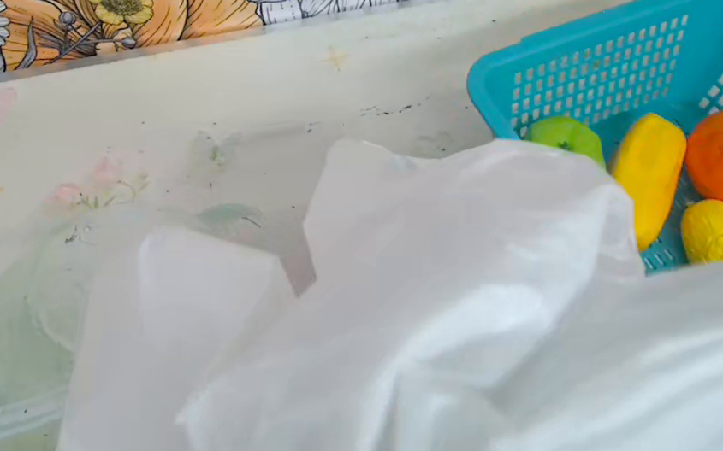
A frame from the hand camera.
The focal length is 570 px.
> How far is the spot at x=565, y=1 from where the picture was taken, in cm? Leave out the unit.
61.0
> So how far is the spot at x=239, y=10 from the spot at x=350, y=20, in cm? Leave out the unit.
11.9
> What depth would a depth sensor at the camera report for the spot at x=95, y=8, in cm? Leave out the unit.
53.3
